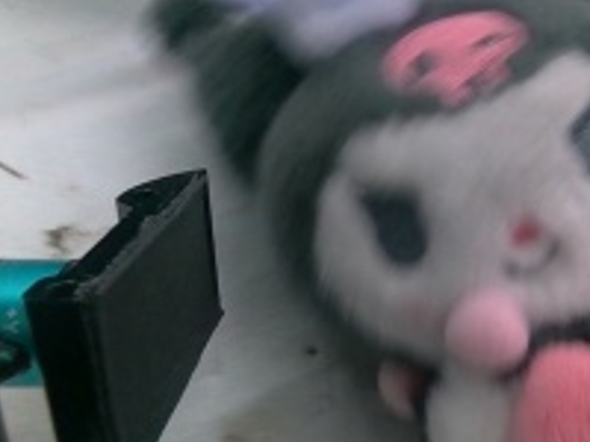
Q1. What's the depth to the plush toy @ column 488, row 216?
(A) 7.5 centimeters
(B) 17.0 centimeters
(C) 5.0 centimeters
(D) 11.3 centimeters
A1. (A) 7.5 centimeters

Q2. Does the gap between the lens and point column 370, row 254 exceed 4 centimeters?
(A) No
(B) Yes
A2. (B) Yes

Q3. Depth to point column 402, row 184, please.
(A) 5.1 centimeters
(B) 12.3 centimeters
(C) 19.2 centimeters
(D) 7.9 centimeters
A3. (D) 7.9 centimeters

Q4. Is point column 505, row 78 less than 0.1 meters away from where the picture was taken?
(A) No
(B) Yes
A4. (B) Yes

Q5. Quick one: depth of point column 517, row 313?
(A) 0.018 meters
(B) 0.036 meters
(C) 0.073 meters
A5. (C) 0.073 meters

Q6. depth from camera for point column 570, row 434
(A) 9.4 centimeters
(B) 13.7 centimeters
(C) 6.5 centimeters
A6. (C) 6.5 centimeters

